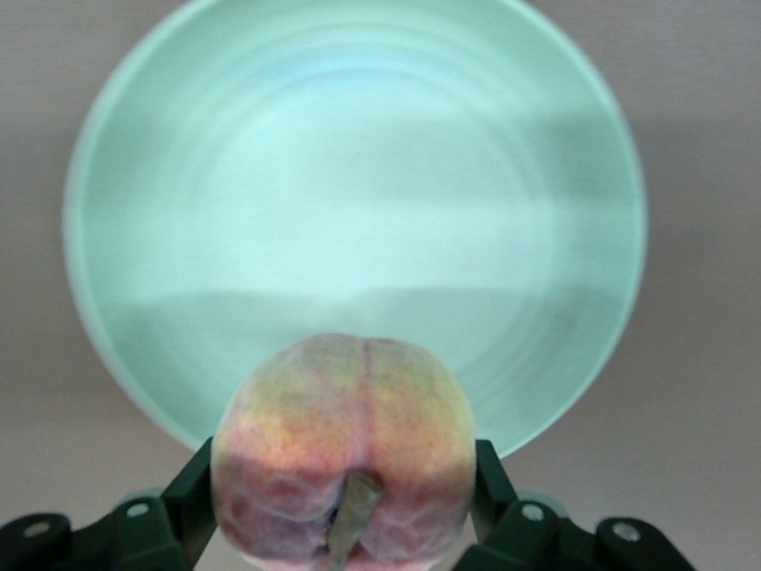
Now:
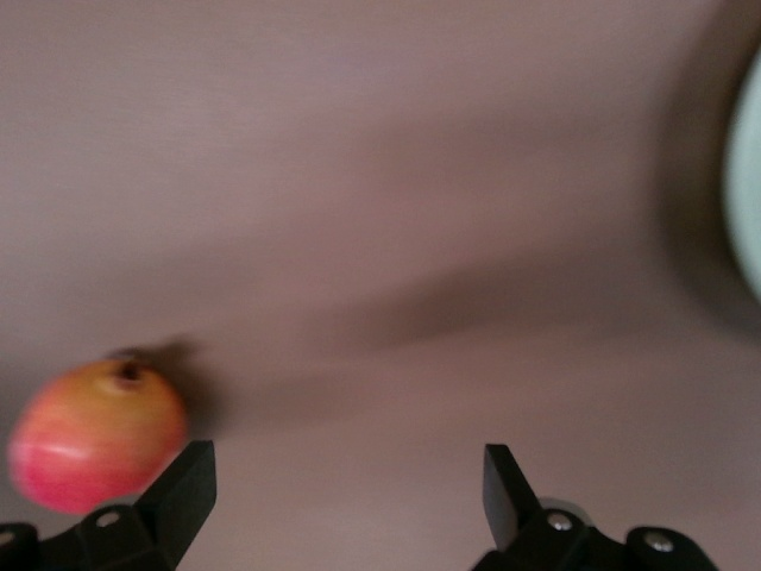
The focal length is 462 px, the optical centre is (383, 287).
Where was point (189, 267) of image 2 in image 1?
out of view
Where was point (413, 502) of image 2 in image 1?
out of view
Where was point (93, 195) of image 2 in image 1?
out of view
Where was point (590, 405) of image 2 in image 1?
[44, 464]
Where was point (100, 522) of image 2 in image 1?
on the gripper
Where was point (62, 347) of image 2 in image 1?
out of view
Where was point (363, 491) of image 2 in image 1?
out of view
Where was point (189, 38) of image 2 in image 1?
out of view
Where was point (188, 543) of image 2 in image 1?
on the gripper
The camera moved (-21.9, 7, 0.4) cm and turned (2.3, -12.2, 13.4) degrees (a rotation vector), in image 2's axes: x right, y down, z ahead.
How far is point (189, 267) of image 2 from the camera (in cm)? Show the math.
In image 1: out of view, so can't triangulate
Depth: about 24.8 cm
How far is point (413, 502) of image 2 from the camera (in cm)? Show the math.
In image 1: out of view, so can't triangulate
Depth: about 29.9 cm
